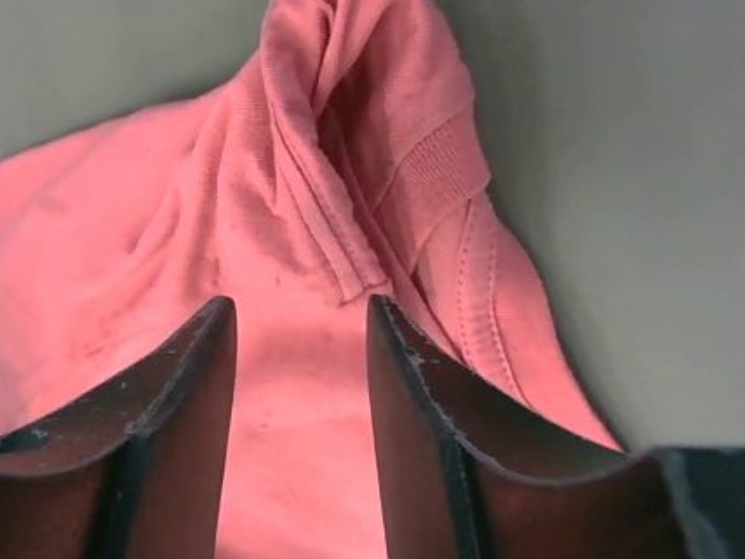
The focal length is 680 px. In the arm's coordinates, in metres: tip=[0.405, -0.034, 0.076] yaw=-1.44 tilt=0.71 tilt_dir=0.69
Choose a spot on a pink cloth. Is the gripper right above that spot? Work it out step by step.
Pink cloth: pixel (310, 187)
Where the gripper would land: (341, 274)
Gap right in the image ~ -0.008 m
Gap up in the image ~ 0.021 m
Image right, in the arm's axes = (cos(yaw), sin(yaw)) = (cos(-1.44), sin(-1.44)) = (0.130, -0.991)
Image up, in the arm's axes = (-sin(yaw), cos(yaw)) = (0.991, 0.130)
Move = gap right * image right + gap up * image up = -0.008 * (0.130, -0.991) + 0.021 * (0.991, 0.130) = (0.020, 0.011) m
Target = tip + move = (0.405, -0.034) + (0.020, 0.011) = (0.425, -0.023) m
Length of the move = sqrt(0.020**2 + 0.011**2) = 0.023 m
Lined up (within 0.02 m)? 0.023 >= 0.02, so no
